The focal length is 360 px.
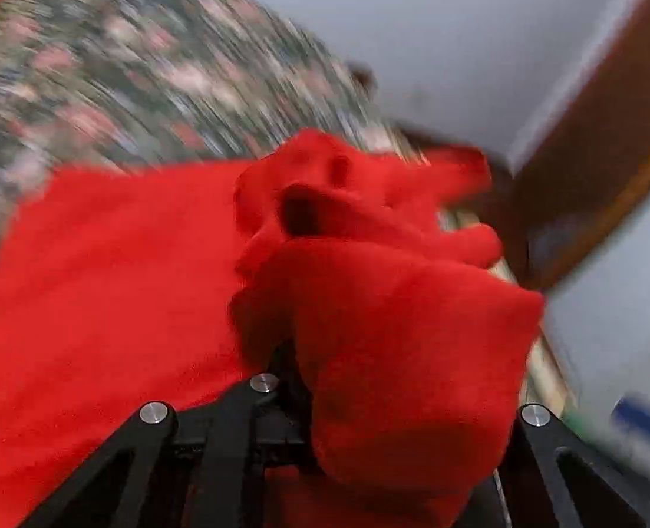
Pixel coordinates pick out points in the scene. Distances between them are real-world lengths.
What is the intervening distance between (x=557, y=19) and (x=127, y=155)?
2.021m

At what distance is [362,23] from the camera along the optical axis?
124.4cm

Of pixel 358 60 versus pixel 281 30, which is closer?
pixel 281 30

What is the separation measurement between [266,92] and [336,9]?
1.156 m

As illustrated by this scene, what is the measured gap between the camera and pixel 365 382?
6.5 centimetres

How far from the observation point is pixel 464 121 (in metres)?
1.761

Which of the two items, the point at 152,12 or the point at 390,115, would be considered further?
the point at 390,115

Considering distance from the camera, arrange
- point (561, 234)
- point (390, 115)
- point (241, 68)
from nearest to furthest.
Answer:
point (241, 68) < point (561, 234) < point (390, 115)

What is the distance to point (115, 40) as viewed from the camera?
14.03 inches

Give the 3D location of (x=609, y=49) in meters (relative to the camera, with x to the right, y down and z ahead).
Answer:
(1.552, -1.129, 1.246)

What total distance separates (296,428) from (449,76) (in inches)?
71.88

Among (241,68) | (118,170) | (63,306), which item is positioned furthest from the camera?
(241,68)

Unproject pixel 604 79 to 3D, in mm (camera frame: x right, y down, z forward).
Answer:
(1503, -949, 1318)

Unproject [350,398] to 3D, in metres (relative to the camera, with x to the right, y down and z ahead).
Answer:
(0.005, 0.026, 0.066)

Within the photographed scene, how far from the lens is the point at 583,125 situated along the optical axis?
4.856ft

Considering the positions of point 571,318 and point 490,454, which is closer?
point 490,454

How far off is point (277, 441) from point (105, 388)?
12.8cm

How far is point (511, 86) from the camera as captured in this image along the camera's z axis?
1591 millimetres

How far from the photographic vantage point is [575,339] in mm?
1036

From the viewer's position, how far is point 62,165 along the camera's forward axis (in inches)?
7.76

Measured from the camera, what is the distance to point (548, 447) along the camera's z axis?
5.7 centimetres

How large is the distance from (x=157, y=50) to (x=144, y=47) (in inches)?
0.78

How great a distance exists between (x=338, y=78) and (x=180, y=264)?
18.41 inches
